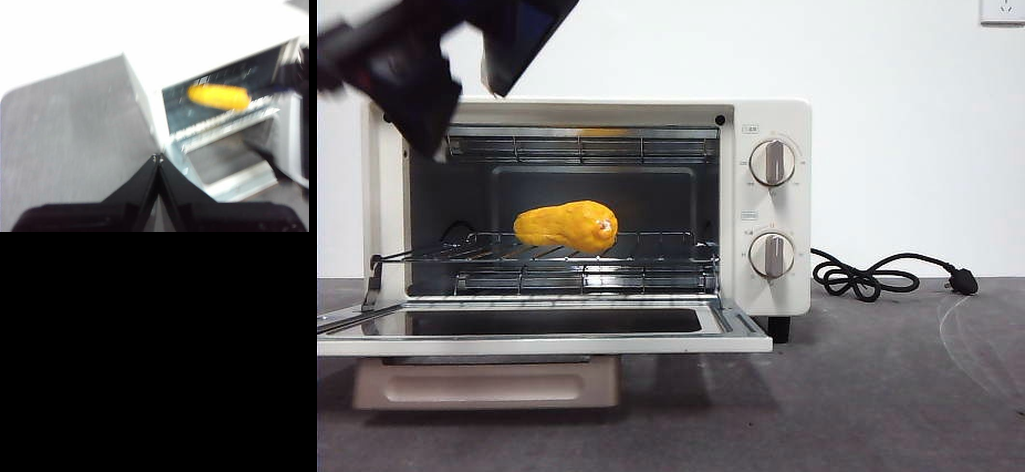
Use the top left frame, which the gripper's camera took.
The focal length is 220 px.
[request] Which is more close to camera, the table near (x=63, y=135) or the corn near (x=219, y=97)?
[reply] The corn
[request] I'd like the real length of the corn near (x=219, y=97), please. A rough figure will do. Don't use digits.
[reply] Thirteen centimetres
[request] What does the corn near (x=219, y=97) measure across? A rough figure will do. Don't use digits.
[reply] Five centimetres
